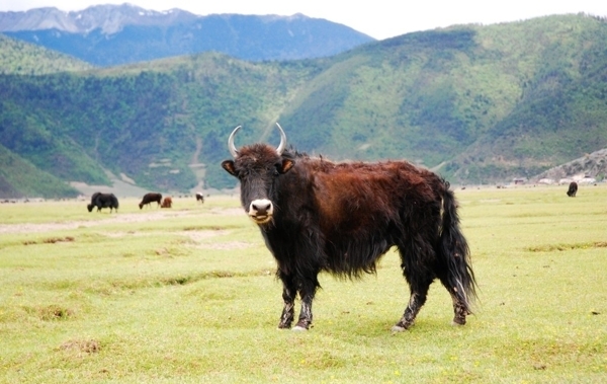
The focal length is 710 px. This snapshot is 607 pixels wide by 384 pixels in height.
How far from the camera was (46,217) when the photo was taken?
171 ft

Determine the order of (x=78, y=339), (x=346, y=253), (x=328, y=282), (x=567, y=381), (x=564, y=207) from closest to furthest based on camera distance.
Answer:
(x=567, y=381) < (x=78, y=339) < (x=346, y=253) < (x=328, y=282) < (x=564, y=207)

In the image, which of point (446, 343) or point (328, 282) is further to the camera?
point (328, 282)

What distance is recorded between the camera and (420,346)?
412 inches

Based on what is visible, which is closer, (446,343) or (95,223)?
(446,343)

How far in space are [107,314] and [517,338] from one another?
28.0 ft

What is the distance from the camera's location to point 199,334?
10.6m

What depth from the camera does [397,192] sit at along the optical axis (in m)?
12.3

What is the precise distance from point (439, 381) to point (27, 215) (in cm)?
5371

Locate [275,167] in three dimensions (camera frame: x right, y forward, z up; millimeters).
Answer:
(-442, 11289, 386)

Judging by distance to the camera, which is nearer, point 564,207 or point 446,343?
point 446,343

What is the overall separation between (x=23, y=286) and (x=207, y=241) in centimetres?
1451

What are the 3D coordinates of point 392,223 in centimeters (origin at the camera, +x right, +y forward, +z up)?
(153, 1227, -54)

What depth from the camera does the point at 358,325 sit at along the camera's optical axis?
1222 centimetres

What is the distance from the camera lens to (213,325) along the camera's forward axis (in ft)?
41.4

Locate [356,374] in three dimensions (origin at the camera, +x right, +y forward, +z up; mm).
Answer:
(667, 8922, -2287)

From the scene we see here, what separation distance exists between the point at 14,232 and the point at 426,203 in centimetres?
3153

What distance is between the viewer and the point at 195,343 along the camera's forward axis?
1005 centimetres

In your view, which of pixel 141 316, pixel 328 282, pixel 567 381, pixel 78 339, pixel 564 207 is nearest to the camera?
pixel 567 381

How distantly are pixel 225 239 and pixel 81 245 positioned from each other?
21.2 ft

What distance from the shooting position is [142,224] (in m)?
41.9

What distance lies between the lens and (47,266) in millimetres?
22328

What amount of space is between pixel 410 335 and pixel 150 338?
4.03 metres
